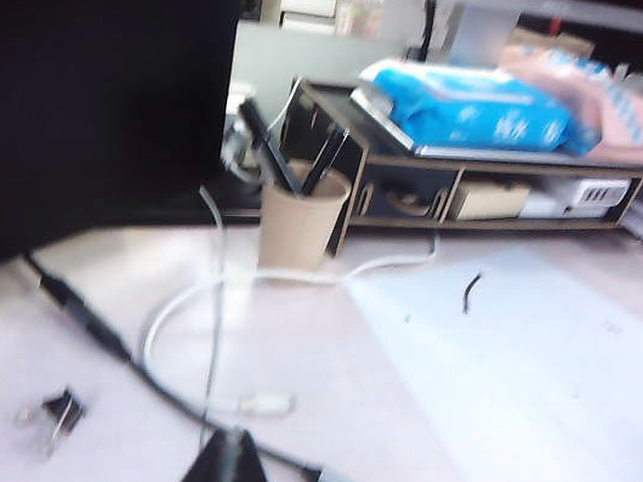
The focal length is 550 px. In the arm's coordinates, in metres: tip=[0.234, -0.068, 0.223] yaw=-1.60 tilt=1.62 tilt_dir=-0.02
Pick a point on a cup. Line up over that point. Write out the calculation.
Cup: pixel (300, 228)
Spot straight below the gripper: below the image
Gap right in the image: about 0.036 m
Gap up in the image: about 0.333 m
Image right, in the arm's axes = (cos(yaw), sin(yaw)) = (cos(-1.60), sin(-1.60)) = (-0.029, -1.000)
Image up, in the arm's axes = (-sin(yaw), cos(yaw)) = (1.000, -0.029)
Move = gap right * image right + gap up * image up = 0.036 * (-0.029, -1.000) + 0.333 * (1.000, -0.029) = (0.332, -0.046) m
New position = tip + move = (0.234, -0.068) + (0.332, -0.046) = (0.566, -0.114) m
Distance to move = sqrt(0.332^2 + (-0.046)^2) = 0.335 m
Lined up before the move (within 0.02 m)? 0.335 >= 0.02, so no
